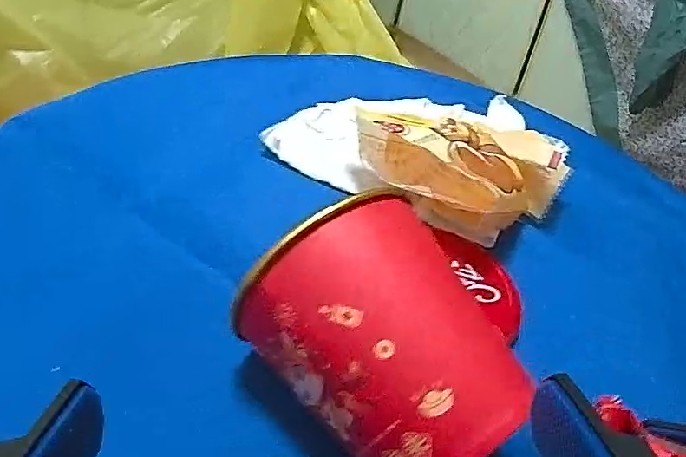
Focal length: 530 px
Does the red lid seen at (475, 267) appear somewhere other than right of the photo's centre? no
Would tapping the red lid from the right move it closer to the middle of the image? yes
